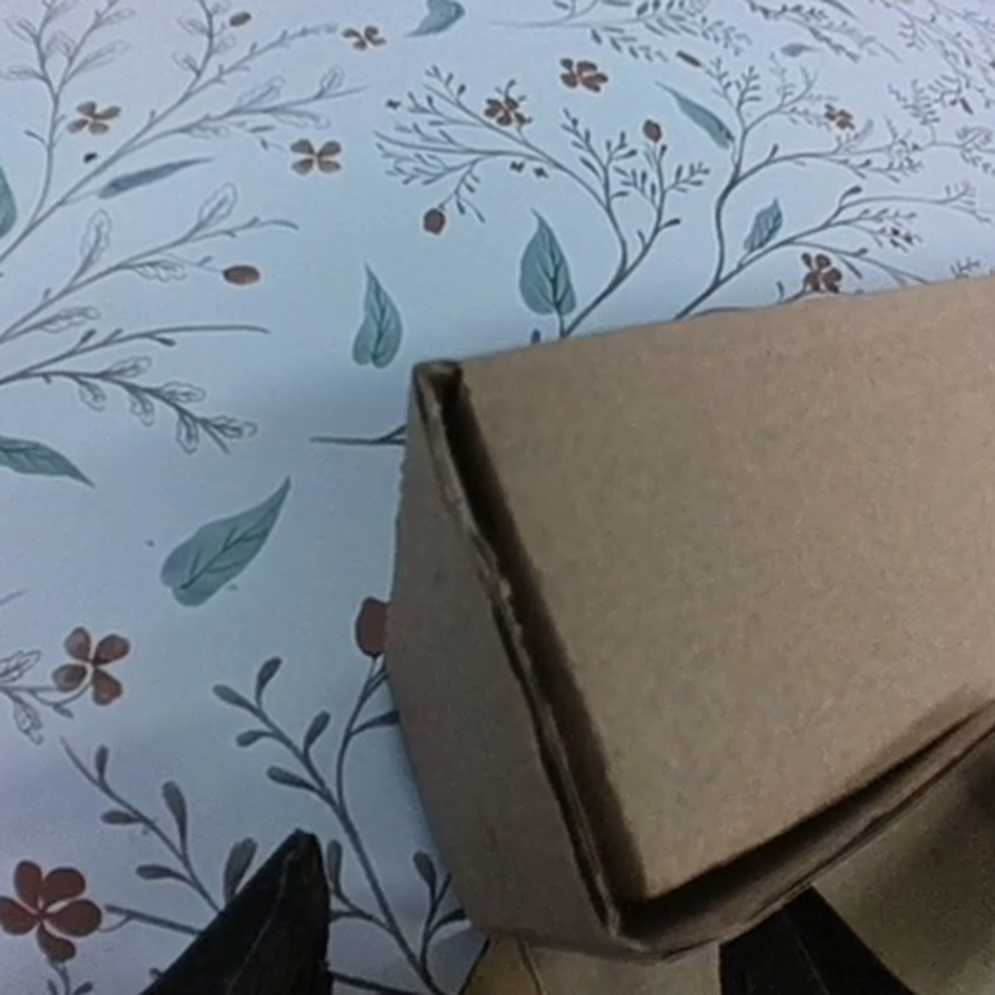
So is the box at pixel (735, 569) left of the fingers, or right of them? Right
